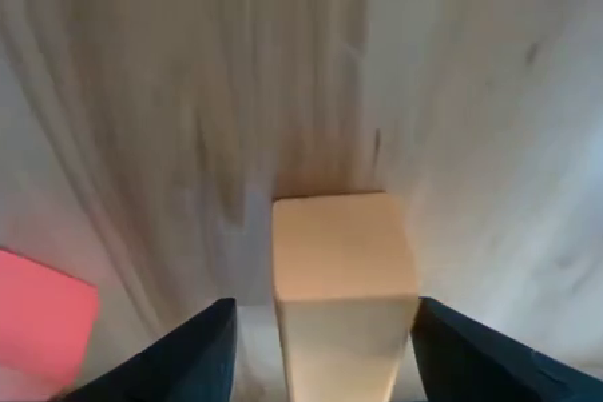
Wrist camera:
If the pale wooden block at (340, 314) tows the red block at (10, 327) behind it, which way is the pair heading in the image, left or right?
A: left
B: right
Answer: B
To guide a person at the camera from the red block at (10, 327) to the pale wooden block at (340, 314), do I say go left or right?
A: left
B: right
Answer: B
